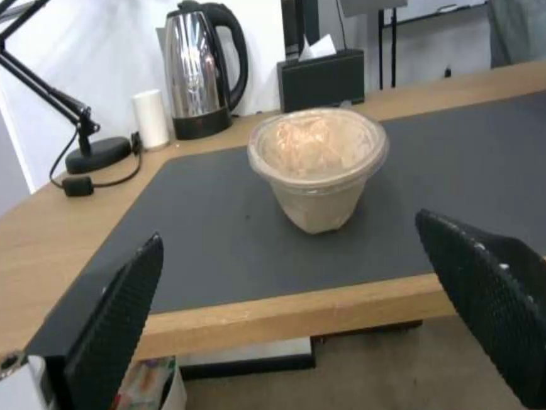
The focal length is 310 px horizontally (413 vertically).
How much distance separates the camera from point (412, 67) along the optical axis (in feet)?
9.213

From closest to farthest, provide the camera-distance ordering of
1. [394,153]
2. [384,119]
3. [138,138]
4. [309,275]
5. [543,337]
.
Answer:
[543,337] → [309,275] → [394,153] → [384,119] → [138,138]

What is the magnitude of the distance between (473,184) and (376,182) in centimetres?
10.6

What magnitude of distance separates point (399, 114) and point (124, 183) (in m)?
0.541

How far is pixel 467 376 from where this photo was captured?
108.1 centimetres

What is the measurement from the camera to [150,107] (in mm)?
675

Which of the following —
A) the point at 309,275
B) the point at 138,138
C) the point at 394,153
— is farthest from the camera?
the point at 138,138

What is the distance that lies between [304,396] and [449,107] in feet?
2.761

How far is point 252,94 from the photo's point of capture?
84.9 cm

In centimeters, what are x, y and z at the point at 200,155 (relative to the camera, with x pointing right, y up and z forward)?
(-14.5, 7.3, 61.0)

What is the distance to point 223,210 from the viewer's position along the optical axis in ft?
1.322

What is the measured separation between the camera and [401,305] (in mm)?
242

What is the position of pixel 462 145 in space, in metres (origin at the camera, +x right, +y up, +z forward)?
(0.273, 0.064, 0.451)

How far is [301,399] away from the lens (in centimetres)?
107.8

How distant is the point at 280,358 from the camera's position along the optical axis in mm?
1180

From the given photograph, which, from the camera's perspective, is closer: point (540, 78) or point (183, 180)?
point (183, 180)

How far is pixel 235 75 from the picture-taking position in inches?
31.99

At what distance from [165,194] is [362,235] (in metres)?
0.307

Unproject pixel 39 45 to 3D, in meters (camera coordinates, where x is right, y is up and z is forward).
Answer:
(-0.629, 0.324, 0.797)

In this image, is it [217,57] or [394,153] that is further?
[217,57]

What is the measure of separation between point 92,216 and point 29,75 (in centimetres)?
36.3

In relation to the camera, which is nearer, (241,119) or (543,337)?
(543,337)

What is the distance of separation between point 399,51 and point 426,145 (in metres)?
2.653
